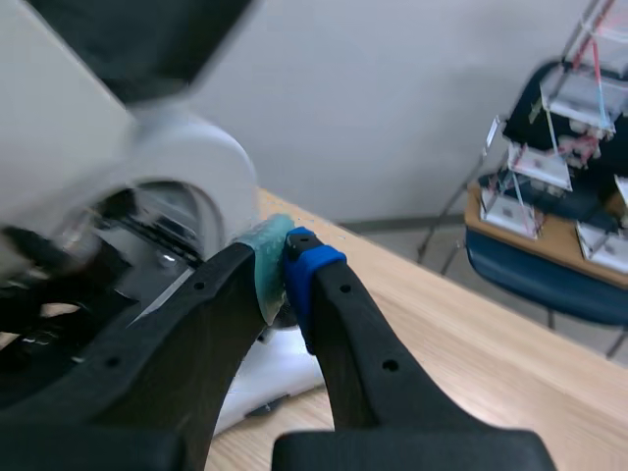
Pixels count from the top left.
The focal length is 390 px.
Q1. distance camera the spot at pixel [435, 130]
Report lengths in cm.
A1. Depth: 129 centimeters.

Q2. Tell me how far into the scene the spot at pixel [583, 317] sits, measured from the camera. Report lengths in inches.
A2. Looks like 38 inches.

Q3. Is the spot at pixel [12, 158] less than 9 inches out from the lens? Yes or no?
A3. Yes

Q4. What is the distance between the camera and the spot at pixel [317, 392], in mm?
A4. Close to 371 millimeters.

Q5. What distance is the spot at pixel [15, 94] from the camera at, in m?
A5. Its depth is about 0.11 meters.

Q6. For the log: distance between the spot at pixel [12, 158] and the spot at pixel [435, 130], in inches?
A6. Somewhere around 52 inches.

